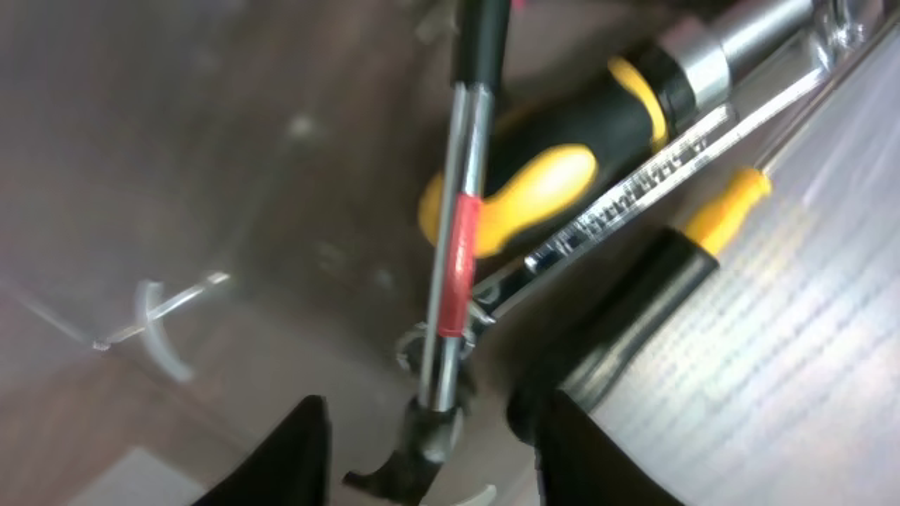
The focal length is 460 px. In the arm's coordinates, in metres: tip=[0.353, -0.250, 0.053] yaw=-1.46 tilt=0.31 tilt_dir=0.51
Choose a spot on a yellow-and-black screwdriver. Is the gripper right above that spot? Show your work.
Yellow-and-black screwdriver: pixel (564, 152)
Where the gripper would land: (468, 336)
Offset right in the picture ≈ 0.024 m
Offset up in the picture ≈ 0.056 m
Picture right, in the arm's axes = (cos(yaw), sin(yaw)) = (cos(-1.46), sin(-1.46)) = (0.111, -0.994)
Picture up, in the arm's axes = (-sin(yaw), cos(yaw)) = (0.994, 0.111)
Move = offset right × picture right + offset up × picture up = 0.024 × (0.111, -0.994) + 0.056 × (0.994, 0.111) = (0.058, -0.018) m
Goal = tip + move = (0.353, -0.250) + (0.058, -0.018) = (0.411, -0.268) m
Length of the move = √(0.058² + (-0.018)²) = 0.061 m
Lined up (within 0.02 m)? 0.061 ≥ 0.02, so no
